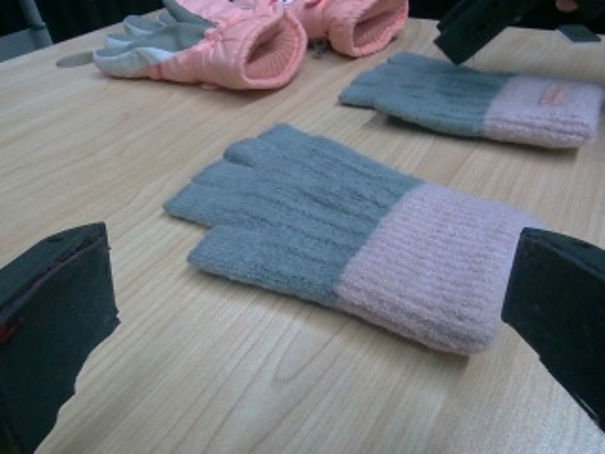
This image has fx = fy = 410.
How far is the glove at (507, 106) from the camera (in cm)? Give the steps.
True span: about 15.2 cm
Edges: (353, 80), (596, 122)
Span in the image = sqrt((596 - 353)^2 + (122 - 80)^2) = 247 px
Distance = focal length * true span / span in the image = 410 * 15.2 / 247 = 25.2 cm
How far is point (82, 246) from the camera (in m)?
0.083
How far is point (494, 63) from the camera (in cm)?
33.4
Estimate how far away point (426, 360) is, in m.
0.138
